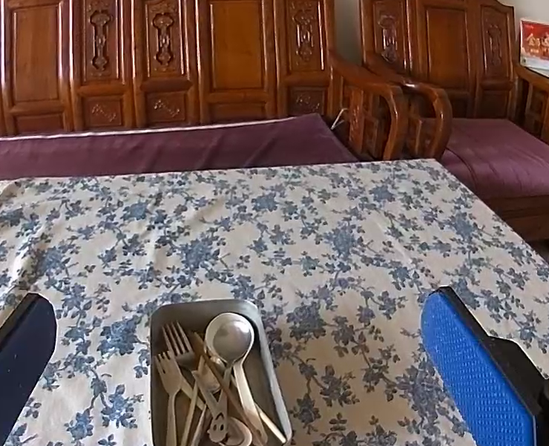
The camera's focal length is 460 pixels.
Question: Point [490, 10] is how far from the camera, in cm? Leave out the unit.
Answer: 154.5

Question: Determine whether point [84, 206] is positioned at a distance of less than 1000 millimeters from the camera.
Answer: Yes

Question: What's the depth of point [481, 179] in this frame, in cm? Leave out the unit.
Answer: 115.2

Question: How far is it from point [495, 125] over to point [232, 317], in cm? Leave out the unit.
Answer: 142.1

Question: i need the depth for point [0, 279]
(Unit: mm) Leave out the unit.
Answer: 590

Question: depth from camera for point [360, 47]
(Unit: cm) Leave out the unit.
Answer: 155.5

